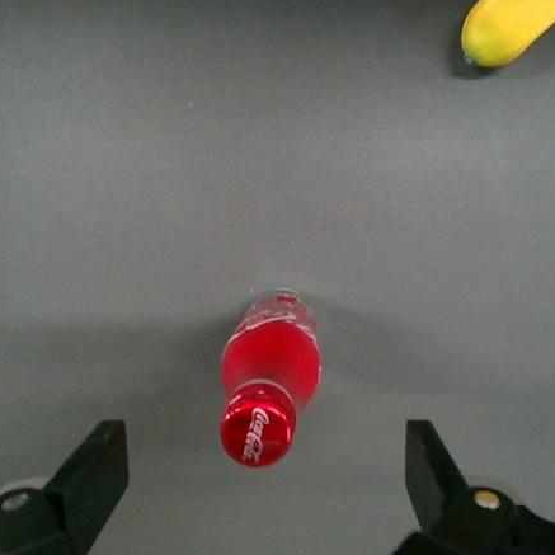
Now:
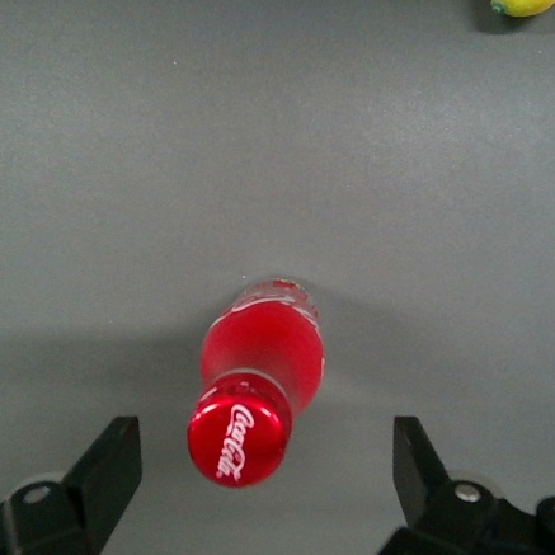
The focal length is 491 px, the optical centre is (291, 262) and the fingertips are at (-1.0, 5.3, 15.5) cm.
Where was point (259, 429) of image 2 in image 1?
[272, 425]
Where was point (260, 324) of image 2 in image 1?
[270, 342]
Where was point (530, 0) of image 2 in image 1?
[496, 56]
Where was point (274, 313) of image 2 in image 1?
[281, 331]
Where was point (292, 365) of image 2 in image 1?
[296, 374]
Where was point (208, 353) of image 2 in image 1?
[229, 364]
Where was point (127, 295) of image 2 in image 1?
[150, 306]
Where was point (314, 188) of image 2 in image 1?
[312, 213]
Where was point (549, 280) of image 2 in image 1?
[515, 291]
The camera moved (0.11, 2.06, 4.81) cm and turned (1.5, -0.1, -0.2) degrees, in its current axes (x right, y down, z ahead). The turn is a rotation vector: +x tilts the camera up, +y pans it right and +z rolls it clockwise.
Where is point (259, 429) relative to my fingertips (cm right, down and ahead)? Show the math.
Match in image 1: (272, 425)
Lens distortion: small
Without the rotation = (272, 425) rotated by (-1.5, 0.1, 0.2) degrees = (272, 439)
Disparity in x = 272 - 259 = 13 px
Pixels from centre = 272 - 291 = -19 px
Depth = (focal length · move right - pixels from centre · move ahead) / disparity = (491 · 0.11 - (-19) · 4.81) / 13 = (54.01 - (-91.39)) / 13 = 145.4 / 13 = 11.2 cm
Right of the camera = (x - centre x) · depth / focal length = (259 - 291) · 11.2 / 491 = -0.7 cm
Down from the camera = (y - centre y) · depth / focal length = (429 - 262) · 11.2 / 491 = 3.8 cm
Offset = (right, down, depth) - fingertips = (-0.7, 3.8, 11.2) - (-1.0, 5.3, 15.5) = (0.3, -1.5, -4.3) cm
If I closed now, would that point be between the fingertips? no
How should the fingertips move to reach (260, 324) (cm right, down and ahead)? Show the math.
Match in image 1: (270, 342)
Lens distortion: small
Without the rotation = (270, 342) rotated by (-1.5, 0.1, 0.2) degrees = (270, 355)
Disparity in y = 355 - 324 = 31 px
Pixels from centre = 355 - 262 = 93 px
Depth = (focal length · move down - pixels from centre · move ahead) / disparity = (491 · 2.06 - 93 · 4.81) / 31 = (1011.46 - 447.33) / 31 = 564.13 / 31 = 18.2 cm
Right of the camera = (x - centre x) · depth / focal length = (260 - 291) · 18.2 / 491 = -1.1 cm
Down from the camera = (y - centre y) · depth / focal length = (324 - 262) · 18.2 / 491 = 2.3 cm
Offset = (right, down, depth) - fingertips = (-1.1, 2.3, 18.2) - (-1.0, 5.3, 15.5) = (-0.1, -3.0, 2.7) cm
If I closed now, would that point be between the fingertips? no
